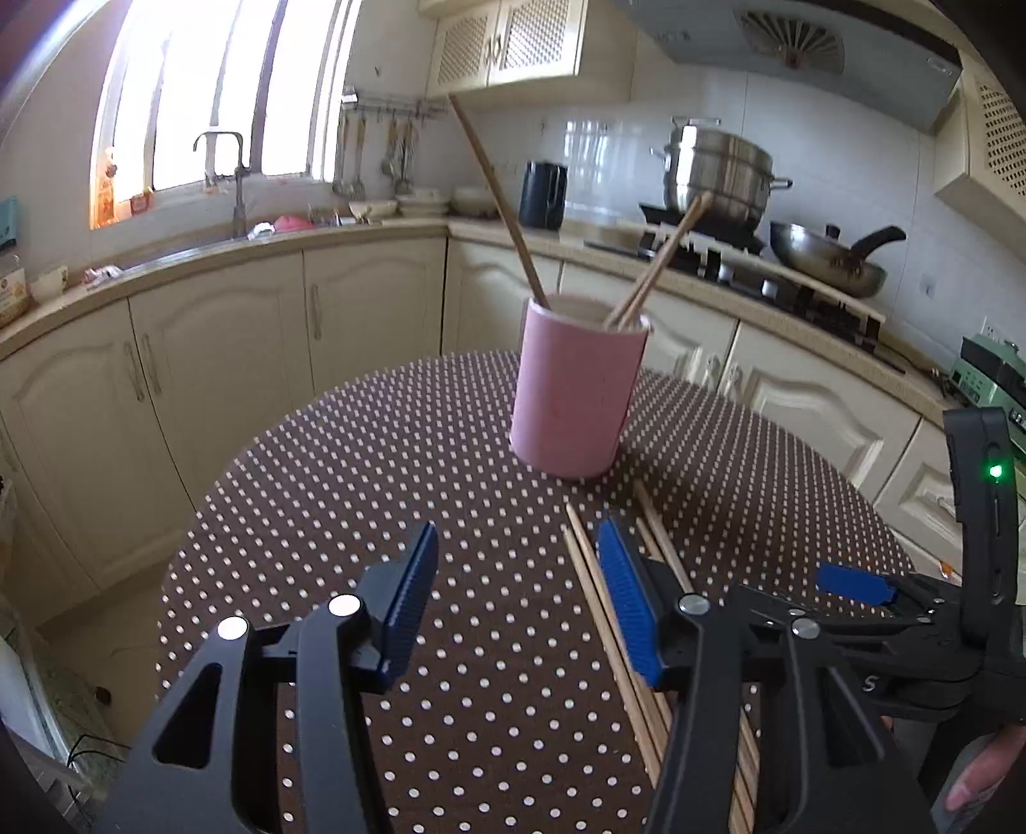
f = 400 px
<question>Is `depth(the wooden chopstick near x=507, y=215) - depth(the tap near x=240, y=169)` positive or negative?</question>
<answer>Negative.</answer>
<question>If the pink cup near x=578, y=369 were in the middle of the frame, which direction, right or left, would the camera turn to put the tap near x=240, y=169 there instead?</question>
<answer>Left.</answer>
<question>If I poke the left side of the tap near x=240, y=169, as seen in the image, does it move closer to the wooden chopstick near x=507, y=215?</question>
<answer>Yes.</answer>
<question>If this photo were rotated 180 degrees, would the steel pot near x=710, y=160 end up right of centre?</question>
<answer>No.</answer>
